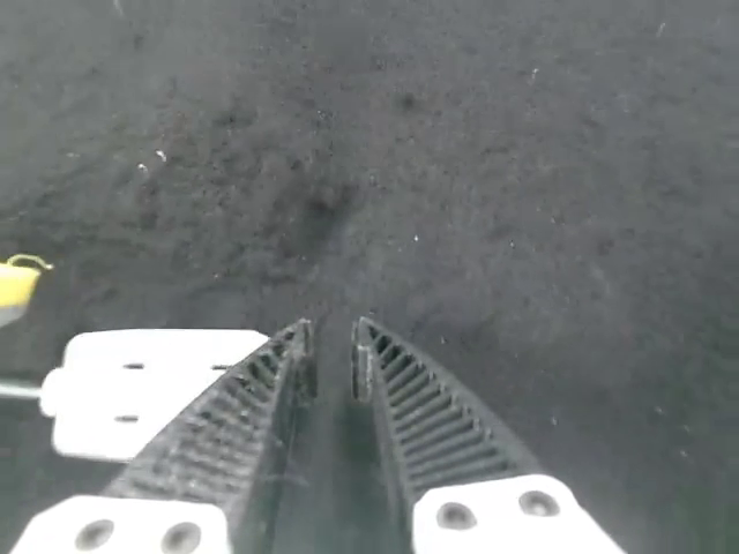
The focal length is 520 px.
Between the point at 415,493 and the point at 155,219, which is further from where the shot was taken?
point at 155,219
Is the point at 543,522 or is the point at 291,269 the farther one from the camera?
point at 291,269
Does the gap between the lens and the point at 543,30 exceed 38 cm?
No
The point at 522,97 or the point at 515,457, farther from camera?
point at 522,97
